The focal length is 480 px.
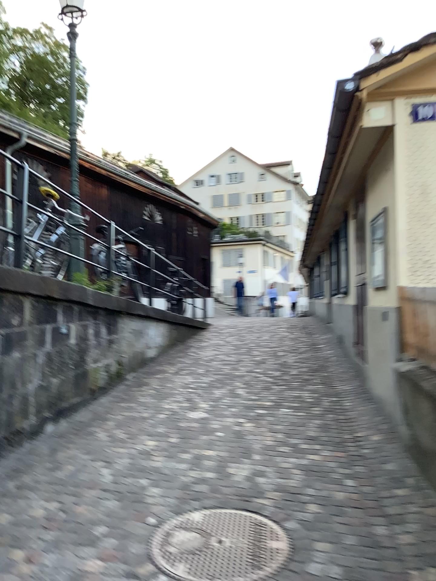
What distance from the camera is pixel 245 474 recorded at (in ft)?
10.8

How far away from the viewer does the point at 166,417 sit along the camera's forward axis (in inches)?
179

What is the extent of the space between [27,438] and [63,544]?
1.71 m

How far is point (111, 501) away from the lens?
2.92 meters

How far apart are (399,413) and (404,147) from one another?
2.14 metres

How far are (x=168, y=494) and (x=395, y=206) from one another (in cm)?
293

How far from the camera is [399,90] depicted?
13.3 ft

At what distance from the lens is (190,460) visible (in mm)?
3531

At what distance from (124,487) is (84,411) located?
181 cm

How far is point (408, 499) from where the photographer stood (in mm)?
2889

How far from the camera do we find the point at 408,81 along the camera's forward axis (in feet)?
13.2

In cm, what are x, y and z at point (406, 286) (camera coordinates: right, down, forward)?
(154, 1, 393)

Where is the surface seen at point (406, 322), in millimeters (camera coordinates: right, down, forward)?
(1446, 291, 3701)

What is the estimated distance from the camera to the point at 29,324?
4055 millimetres

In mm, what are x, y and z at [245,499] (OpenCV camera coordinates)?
(172, 1309, 2947)

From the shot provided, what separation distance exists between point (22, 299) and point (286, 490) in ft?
8.22

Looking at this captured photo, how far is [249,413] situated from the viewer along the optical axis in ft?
15.5

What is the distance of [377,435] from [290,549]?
1828mm
